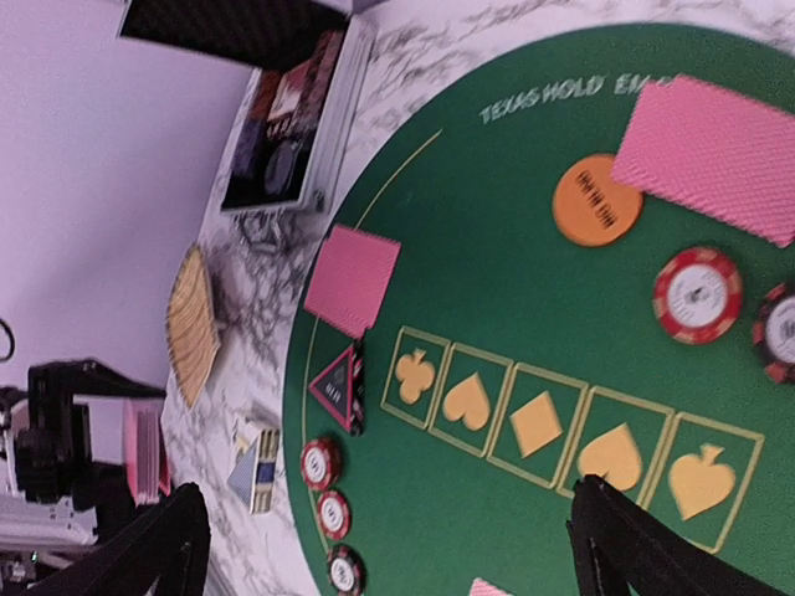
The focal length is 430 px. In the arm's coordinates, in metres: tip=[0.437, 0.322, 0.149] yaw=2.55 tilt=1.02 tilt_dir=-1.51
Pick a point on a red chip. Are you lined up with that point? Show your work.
Red chip: at (697, 301)
Going straight down, the gripper lands at: (580, 455)
Gap right in the image ≈ 0.066 m
Gap up in the image ≈ 0.063 m
Image right, in the arm's axes = (cos(yaw), sin(yaw)) = (cos(2.55), sin(2.55)) = (-0.830, 0.558)
Image up, in the arm's axes = (-sin(yaw), cos(yaw)) = (-0.558, -0.830)
Move = gap right * image right + gap up * image up = 0.066 * (-0.830, 0.558) + 0.063 * (-0.558, -0.830) = (-0.090, -0.015) m
Target = tip + move = (0.437, 0.322) + (-0.090, -0.015) = (0.347, 0.307) m
Length of the move = sqrt((-0.090)^2 + (-0.015)^2) = 0.091 m
Lined up (within 0.02 m)? 0.091 >= 0.02, so no
